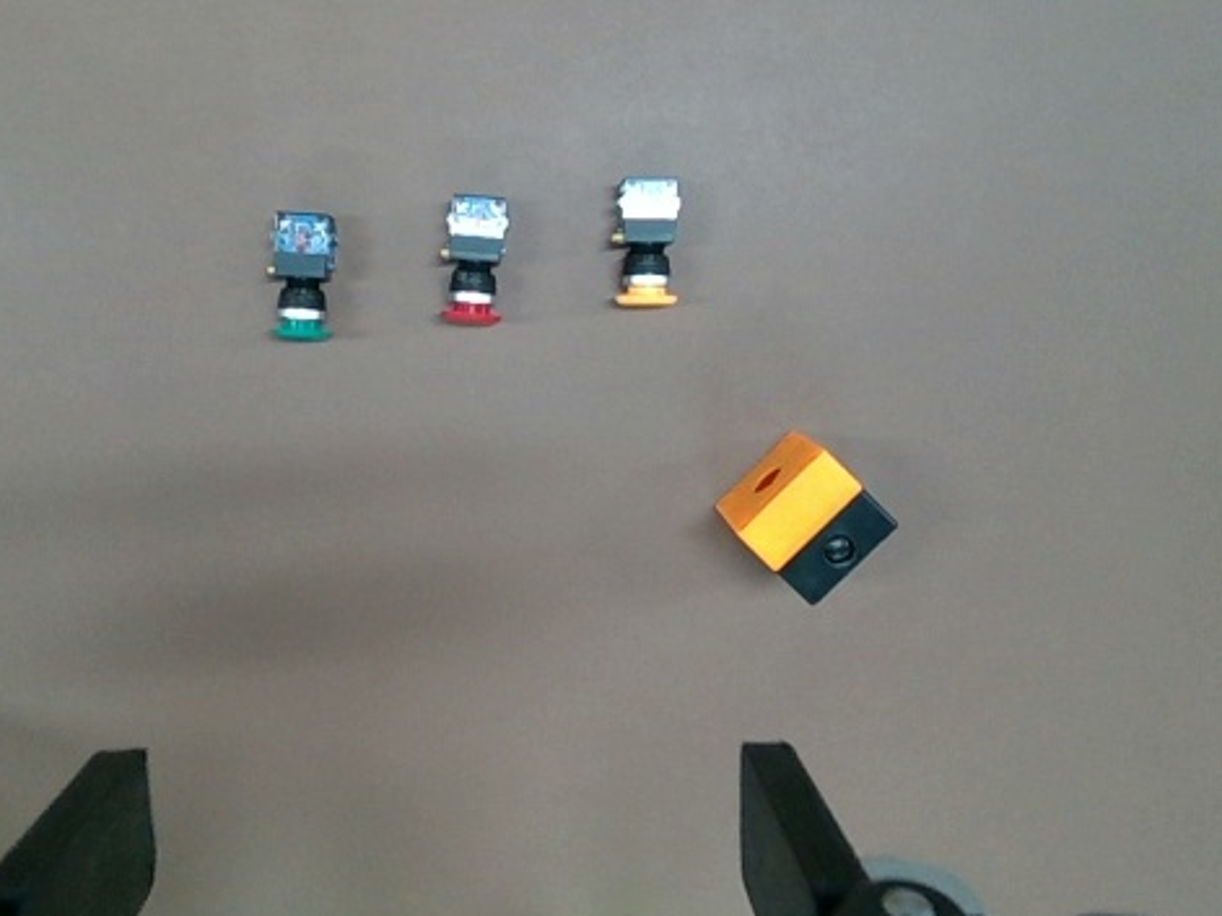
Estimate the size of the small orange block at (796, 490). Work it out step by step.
Real size ≈ 7.1 cm
Edge pixels: (745, 542), (831, 456)
Size in the image = √((831 - 745)² + (542 - 456)²) = 122 px
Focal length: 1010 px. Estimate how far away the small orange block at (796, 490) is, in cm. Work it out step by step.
Depth = focal length × real size / size in the image = 1010 × 7.1 / 122 = 58.8 cm
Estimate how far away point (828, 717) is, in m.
0.686
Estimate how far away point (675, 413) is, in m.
0.658
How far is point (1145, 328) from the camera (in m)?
0.645
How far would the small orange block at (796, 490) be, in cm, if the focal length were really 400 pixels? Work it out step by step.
Depth = focal length × real size / size in the image = 400 × 7.1 / 122 = 23.3 cm
